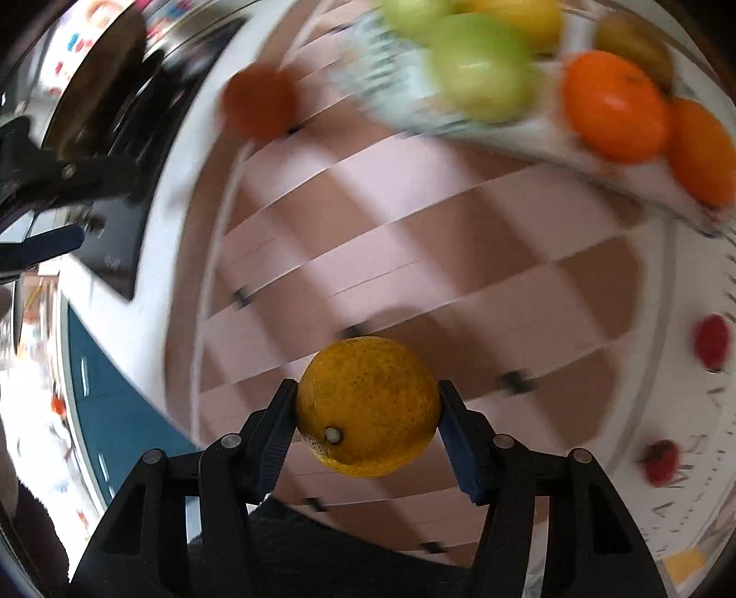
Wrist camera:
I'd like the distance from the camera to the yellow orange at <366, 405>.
About 88 mm.

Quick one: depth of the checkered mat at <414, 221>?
About 139 mm.

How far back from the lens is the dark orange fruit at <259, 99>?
About 125 mm.

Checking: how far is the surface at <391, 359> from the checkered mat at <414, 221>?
About 76 mm.

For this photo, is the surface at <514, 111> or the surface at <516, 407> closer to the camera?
The surface at <514, 111>.

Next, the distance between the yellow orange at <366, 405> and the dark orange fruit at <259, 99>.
About 173 mm.

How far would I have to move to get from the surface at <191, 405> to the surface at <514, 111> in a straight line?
About 293 mm.

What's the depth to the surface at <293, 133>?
About 162 mm.

